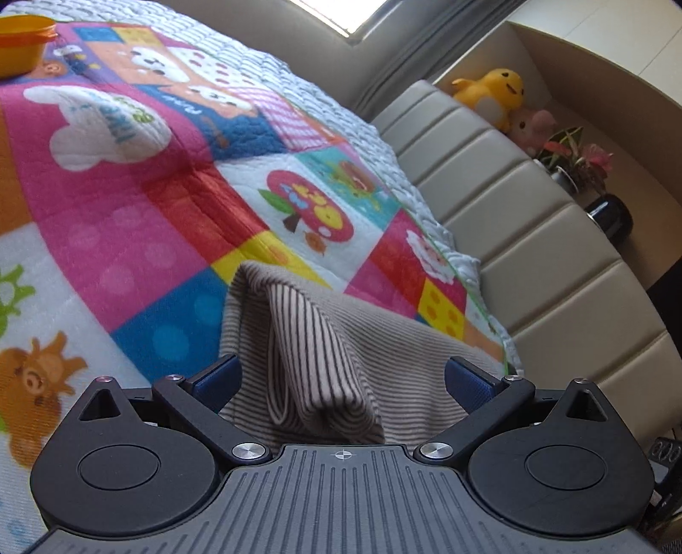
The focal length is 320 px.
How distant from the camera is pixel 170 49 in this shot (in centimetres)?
43.1

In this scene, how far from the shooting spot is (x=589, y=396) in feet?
0.238

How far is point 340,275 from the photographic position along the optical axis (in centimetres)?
33.8

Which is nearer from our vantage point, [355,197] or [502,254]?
[355,197]

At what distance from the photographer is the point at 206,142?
0.284 m

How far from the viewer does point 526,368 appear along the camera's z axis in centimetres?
56.1

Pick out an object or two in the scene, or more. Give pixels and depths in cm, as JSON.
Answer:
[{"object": "patchwork quilt", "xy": [128, 222], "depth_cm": 18.6}]

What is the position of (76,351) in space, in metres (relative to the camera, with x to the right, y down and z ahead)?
(-0.133, 0.035, 0.116)

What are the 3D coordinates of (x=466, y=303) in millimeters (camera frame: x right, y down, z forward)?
(215, 36, 525)

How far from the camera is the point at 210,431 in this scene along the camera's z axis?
67 millimetres

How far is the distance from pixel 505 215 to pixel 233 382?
758 mm

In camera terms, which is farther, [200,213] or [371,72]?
[371,72]

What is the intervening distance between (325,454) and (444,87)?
1496 mm

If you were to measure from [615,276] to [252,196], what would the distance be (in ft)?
2.188

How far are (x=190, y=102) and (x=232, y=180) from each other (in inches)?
5.80

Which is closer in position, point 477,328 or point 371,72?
point 477,328

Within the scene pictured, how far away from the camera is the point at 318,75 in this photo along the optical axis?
68.33 inches

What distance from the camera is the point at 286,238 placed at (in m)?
0.308
